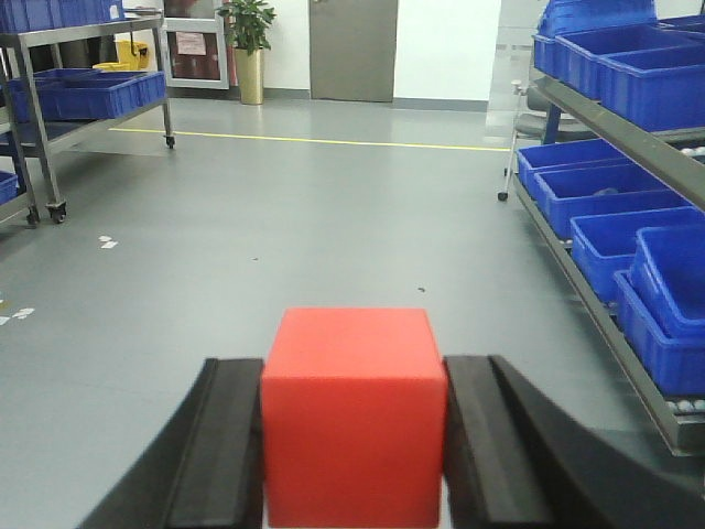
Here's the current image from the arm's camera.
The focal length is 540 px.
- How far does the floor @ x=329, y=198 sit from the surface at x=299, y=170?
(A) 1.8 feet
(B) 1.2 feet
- (A) 1.8 feet
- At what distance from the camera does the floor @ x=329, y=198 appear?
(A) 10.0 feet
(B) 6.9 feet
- (A) 10.0 feet
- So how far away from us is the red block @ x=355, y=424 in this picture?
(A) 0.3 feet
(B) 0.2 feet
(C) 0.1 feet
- (A) 0.3 feet
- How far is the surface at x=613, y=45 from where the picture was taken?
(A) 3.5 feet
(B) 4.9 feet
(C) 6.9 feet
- (C) 6.9 feet
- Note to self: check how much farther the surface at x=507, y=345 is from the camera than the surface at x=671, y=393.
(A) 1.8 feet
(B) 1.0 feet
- (A) 1.8 feet
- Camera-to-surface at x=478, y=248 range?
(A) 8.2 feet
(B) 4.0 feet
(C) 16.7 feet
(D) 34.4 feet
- (A) 8.2 feet
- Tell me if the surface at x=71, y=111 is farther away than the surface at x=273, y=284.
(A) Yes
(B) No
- (A) Yes
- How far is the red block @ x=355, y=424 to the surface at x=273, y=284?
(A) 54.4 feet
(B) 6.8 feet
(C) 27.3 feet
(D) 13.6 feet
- (B) 6.8 feet
